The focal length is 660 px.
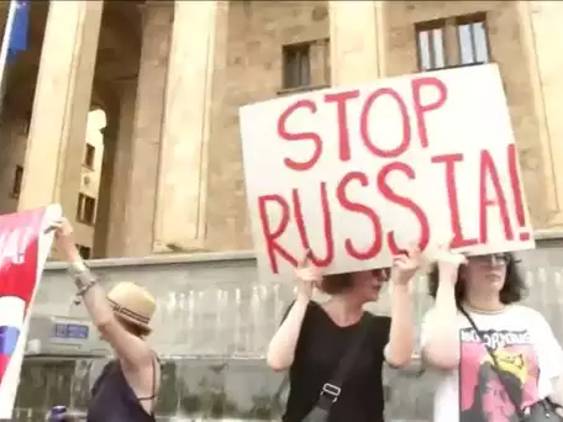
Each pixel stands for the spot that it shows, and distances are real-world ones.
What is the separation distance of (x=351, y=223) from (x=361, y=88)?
0.70 metres

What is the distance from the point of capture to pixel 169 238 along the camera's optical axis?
13160mm

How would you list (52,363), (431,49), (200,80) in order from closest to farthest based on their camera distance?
1. (52,363)
2. (200,80)
3. (431,49)

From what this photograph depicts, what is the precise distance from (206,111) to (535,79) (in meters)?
6.69

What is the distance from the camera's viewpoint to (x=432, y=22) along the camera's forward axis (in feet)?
60.8

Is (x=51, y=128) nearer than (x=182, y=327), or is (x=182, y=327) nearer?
(x=182, y=327)

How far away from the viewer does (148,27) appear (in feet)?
65.9

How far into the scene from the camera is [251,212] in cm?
333

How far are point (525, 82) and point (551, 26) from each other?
15.6 feet

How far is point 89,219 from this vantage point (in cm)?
2767

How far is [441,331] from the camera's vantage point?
2762mm

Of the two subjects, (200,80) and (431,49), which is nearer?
(200,80)

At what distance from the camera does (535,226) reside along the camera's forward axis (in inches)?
535

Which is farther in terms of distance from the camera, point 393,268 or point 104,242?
point 104,242

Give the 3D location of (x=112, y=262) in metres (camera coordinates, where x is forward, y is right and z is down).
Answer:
(10.68, -2.71, 0.82)

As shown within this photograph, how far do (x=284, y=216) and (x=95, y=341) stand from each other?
6623 mm

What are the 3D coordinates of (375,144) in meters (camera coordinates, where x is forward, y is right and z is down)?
(3.23, 0.46, -0.32)

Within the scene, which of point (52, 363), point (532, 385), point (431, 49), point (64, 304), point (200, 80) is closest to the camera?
point (532, 385)

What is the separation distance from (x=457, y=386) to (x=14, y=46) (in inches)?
556

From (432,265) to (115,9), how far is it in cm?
1992

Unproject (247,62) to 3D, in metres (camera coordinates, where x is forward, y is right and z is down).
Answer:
(19.42, -1.00, -4.38)

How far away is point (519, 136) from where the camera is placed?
16.5 meters

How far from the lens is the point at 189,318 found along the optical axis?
9621 millimetres
